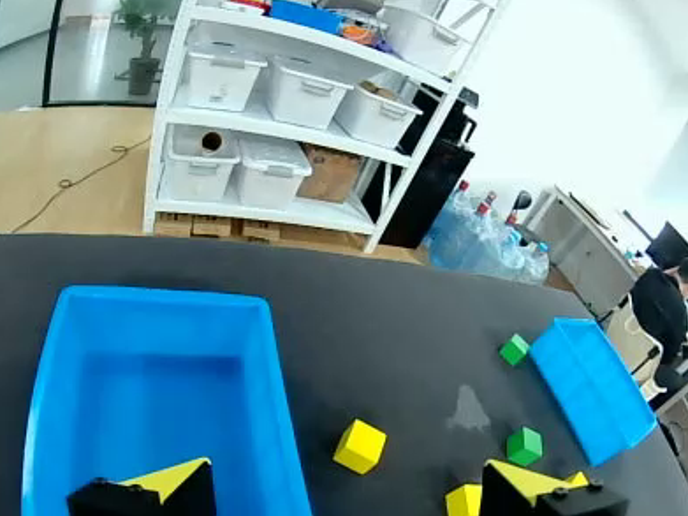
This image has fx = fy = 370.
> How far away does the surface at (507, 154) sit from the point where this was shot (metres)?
2.424 m
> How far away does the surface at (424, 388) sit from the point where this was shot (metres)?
0.381 m
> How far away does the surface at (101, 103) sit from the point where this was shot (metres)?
2.278 m
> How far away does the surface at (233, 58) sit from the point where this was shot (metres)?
1.171 m
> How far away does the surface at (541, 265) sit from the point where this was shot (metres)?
1.840 m
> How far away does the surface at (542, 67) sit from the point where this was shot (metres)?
2.044 m
